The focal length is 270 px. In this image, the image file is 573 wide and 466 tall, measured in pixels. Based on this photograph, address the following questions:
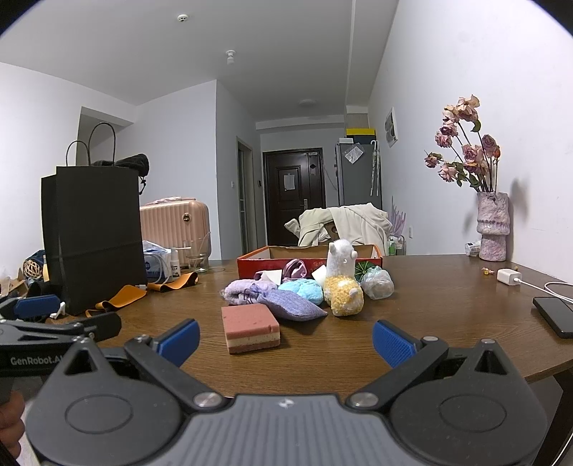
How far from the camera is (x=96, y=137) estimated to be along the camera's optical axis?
3077 mm

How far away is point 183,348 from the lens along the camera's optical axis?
0.113 meters

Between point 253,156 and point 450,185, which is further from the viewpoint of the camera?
point 253,156

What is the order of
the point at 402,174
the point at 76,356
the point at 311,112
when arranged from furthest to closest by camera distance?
1. the point at 311,112
2. the point at 402,174
3. the point at 76,356

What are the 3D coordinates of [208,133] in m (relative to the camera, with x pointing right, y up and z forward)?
(-0.970, 1.528, 2.892)

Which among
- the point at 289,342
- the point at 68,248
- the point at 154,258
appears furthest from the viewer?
the point at 154,258

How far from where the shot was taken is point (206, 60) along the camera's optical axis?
2265mm

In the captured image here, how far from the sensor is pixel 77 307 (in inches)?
17.26

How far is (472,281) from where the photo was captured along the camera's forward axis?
0.541 meters

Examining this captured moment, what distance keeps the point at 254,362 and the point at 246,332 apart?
41mm

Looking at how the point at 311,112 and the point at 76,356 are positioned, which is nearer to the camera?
the point at 76,356

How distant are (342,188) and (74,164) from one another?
10.774ft

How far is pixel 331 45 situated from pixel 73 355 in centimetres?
310.5

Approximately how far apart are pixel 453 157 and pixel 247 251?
365.1 cm

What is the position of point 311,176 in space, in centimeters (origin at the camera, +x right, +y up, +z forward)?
(43.9, 159.0, 494.7)

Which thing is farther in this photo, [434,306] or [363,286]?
[363,286]

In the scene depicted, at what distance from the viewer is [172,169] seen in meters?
3.027

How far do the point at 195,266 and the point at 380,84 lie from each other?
2.829 m

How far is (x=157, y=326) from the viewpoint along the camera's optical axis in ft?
1.339

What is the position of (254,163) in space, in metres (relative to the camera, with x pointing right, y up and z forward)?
(-0.611, 1.738, 4.645)

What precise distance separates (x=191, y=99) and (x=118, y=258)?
10.429 ft

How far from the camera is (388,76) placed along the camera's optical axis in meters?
2.000

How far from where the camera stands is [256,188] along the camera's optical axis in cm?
477.3
